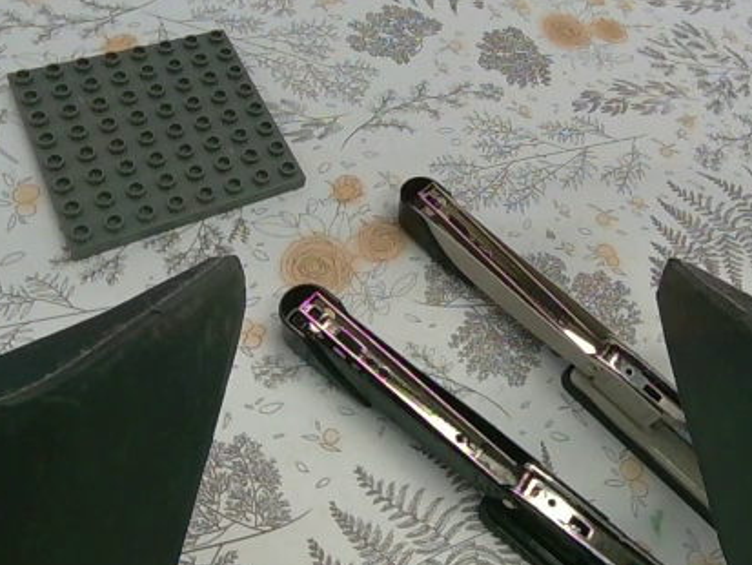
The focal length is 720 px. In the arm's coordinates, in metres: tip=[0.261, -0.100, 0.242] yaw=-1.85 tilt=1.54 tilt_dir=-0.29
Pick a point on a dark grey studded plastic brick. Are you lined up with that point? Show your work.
Dark grey studded plastic brick: pixel (155, 139)
Spot straight below the gripper: (324, 526)
Gap right in the image ≈ -0.119 m
Gap up in the image ≈ 0.190 m
Image right, in the arm's axes = (cos(yaw), sin(yaw)) = (cos(-1.85), sin(-1.85)) = (-0.276, -0.961)
Image up, in the arm's axes = (-sin(yaw), cos(yaw)) = (0.961, -0.276)
Move = gap right × image right + gap up × image up = -0.119 × (-0.276, -0.961) + 0.190 × (0.961, -0.276) = (0.215, 0.062) m
Target = tip + move = (0.261, -0.100) + (0.215, 0.062) = (0.476, -0.038) m
Distance to move = √(0.215² + 0.062²) = 0.224 m
Lined up (within 0.02 m)? 0.224 ≥ 0.02, so no
